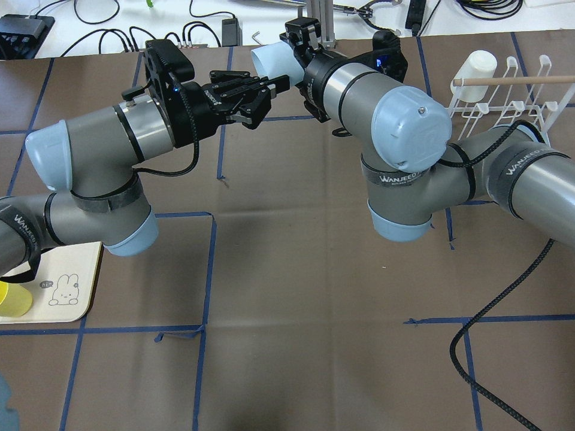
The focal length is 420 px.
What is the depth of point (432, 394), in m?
0.728
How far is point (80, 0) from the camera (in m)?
1.315
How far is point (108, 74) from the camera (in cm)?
108.3
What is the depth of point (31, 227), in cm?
52.1
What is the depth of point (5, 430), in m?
0.246
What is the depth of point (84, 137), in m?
0.476
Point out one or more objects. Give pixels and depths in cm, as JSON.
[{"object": "white wire cup rack", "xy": [546, 88], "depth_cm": 98.3}, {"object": "black power adapter", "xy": [232, 33], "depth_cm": 120.1}]
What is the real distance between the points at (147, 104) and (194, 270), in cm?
41.7
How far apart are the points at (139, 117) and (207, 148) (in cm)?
47.0
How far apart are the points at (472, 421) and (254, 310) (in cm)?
42.8
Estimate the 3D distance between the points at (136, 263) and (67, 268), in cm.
14.4
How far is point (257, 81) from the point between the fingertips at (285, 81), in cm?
4.3
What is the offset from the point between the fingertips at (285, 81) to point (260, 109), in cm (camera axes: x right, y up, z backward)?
-2.9, -5.6, 5.5
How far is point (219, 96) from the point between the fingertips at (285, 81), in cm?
10.4
